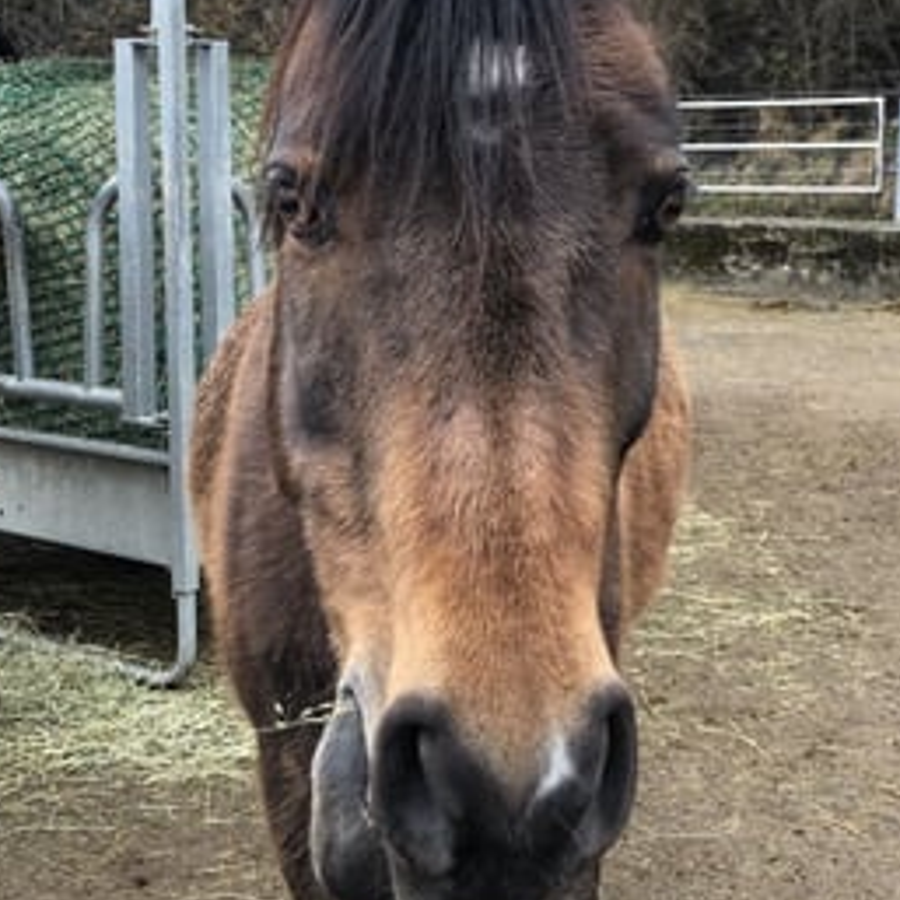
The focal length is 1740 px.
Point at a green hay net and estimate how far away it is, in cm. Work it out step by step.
Position in the image: (54, 218)
Edge pixels: (68, 57), (78, 435)
Size in pixels = √((78 − 68)² + (435 − 57)²) = 378 px
Real size ≈ 100.1 cm
Distance from the camera = focal length × real size ÷ size in pixels = 1740 × 100.1 ÷ 378 = 460.8 cm
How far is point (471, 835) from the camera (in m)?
1.62
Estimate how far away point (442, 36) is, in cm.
180.0
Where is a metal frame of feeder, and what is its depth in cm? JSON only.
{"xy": [159, 145], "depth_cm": 431.5}
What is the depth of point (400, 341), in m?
1.76
